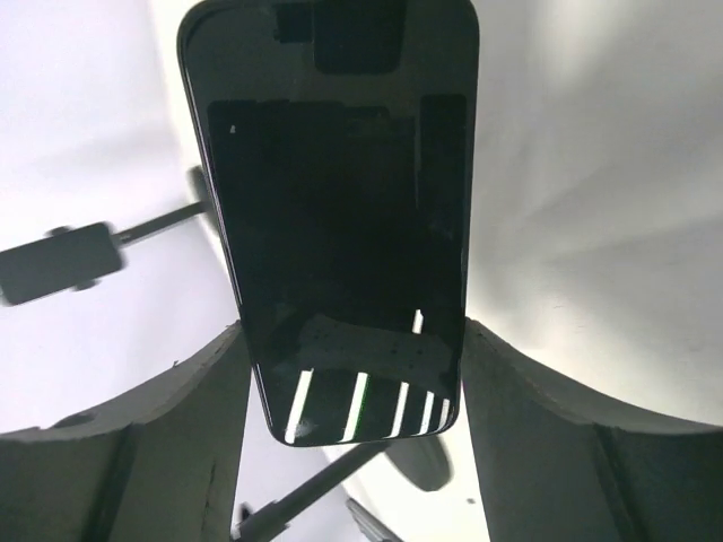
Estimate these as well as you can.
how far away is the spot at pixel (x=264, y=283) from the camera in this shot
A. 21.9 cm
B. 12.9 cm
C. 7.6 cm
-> B. 12.9 cm
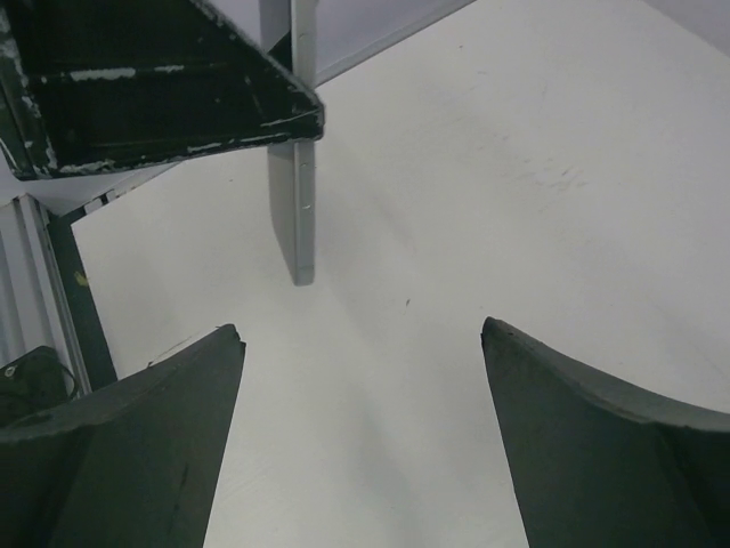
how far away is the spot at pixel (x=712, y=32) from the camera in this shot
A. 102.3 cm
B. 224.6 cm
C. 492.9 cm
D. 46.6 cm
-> D. 46.6 cm
